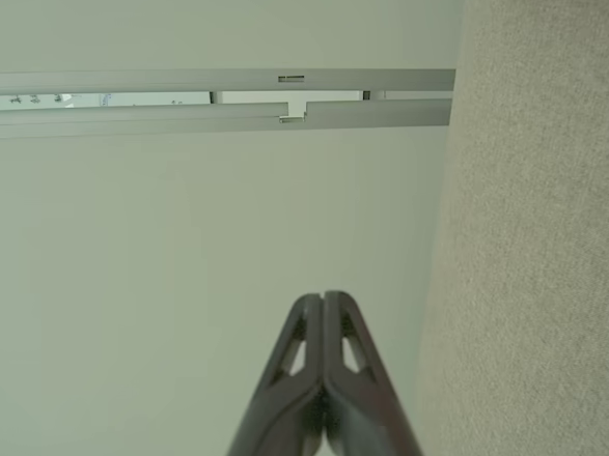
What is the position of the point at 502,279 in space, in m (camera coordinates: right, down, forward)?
(0.114, 0.030, 0.291)

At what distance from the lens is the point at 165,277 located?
0.816 m

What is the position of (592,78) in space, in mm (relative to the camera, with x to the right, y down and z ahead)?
(117, -61, 209)

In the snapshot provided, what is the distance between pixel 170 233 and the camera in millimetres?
786

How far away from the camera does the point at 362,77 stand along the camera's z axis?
2.343 ft

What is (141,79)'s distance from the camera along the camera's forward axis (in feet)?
2.289

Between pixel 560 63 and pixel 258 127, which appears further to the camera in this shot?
pixel 258 127

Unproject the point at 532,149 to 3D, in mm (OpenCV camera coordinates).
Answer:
(115, -39, 259)

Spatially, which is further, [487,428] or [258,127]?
[258,127]

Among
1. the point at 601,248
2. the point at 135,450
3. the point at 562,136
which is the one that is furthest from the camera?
the point at 135,450

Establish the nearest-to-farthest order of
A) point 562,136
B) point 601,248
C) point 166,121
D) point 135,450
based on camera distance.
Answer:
point 601,248, point 562,136, point 166,121, point 135,450

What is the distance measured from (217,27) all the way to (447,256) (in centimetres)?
45.6

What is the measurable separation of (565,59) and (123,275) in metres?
0.723

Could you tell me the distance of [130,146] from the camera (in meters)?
0.727

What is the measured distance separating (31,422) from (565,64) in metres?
1.030

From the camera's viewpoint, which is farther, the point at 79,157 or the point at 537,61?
the point at 79,157

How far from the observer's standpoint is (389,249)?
2.699ft

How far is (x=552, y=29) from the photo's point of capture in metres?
0.241

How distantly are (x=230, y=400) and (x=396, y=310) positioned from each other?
0.353 meters

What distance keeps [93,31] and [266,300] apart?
462mm

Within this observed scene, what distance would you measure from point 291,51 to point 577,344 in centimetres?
57.6

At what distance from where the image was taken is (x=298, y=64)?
0.707 metres

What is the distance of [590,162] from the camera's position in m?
0.209
